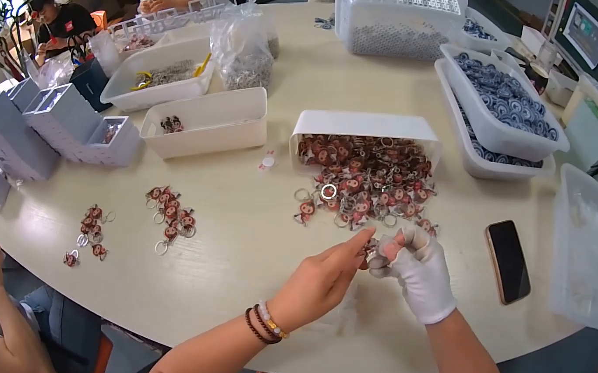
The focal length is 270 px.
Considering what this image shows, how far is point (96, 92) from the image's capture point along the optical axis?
57.2 centimetres

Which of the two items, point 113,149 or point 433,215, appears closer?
point 433,215

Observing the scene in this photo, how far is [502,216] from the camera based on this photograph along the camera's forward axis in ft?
1.276

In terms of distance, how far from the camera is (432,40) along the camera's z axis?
1.878ft

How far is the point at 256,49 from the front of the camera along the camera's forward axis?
1.918 ft

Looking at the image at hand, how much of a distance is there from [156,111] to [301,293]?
1.567ft

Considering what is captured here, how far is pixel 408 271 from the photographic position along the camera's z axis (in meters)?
0.266

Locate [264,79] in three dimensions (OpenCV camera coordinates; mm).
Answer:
(-76, -245, 581)

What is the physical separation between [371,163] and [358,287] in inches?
8.30

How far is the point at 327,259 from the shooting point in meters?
0.275

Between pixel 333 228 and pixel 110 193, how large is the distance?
1.501ft

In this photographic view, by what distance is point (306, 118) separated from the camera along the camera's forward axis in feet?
1.432

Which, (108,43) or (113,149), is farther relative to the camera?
(108,43)

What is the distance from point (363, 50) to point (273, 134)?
369mm

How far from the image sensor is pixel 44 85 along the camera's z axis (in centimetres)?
56.4

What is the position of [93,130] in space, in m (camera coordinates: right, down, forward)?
(-0.461, -0.120, 0.470)

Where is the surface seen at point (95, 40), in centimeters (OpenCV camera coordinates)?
(-59.0, -42.0, 53.2)

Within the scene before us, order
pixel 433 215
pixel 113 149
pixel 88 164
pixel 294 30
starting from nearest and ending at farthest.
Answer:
pixel 433 215 → pixel 113 149 → pixel 88 164 → pixel 294 30

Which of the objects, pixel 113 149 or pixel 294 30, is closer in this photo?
pixel 113 149

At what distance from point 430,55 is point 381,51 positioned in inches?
5.82

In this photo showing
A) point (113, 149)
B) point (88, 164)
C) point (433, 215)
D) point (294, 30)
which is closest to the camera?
point (433, 215)

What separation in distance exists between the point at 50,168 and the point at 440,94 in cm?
109.0

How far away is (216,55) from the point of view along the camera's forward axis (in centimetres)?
56.2
